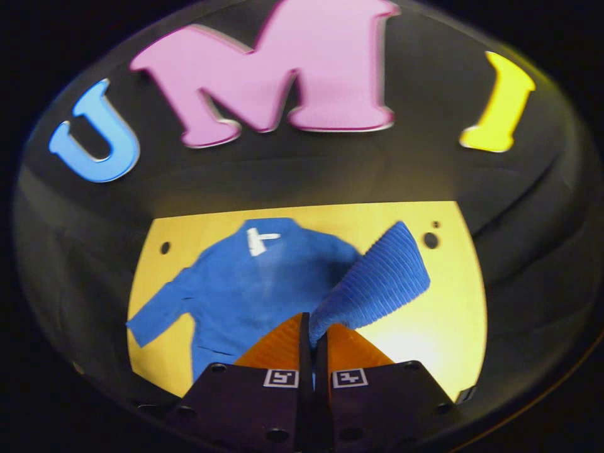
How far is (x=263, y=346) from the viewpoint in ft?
0.29

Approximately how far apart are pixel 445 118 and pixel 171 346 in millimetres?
910

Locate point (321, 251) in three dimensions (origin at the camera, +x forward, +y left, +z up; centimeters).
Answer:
(50.2, -5.0, -7.2)

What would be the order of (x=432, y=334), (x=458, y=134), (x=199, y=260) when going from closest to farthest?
(x=458, y=134)
(x=432, y=334)
(x=199, y=260)

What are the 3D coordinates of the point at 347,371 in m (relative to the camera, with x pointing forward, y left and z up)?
(0.061, -0.019, -0.069)

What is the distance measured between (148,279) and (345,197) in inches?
29.69

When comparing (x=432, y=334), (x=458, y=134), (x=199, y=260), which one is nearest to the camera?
(x=458, y=134)

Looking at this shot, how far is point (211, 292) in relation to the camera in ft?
1.57

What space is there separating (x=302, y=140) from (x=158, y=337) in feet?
2.43

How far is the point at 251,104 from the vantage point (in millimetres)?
247

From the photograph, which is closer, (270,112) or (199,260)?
(270,112)

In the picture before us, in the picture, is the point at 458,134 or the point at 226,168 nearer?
the point at 458,134

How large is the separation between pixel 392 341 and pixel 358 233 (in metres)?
0.33

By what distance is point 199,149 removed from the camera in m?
0.34

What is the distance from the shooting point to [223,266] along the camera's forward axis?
0.52m

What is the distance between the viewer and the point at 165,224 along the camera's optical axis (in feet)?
2.24

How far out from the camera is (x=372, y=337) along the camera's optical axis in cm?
36.5

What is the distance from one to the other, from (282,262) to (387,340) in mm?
340

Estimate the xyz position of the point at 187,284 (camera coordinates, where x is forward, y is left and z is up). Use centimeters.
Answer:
(50.2, 34.0, -19.2)

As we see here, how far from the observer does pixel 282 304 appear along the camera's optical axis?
43.7 cm

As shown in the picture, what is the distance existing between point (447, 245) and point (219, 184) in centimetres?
64.8

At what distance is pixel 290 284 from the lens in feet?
1.53

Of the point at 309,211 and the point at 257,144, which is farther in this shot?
the point at 309,211
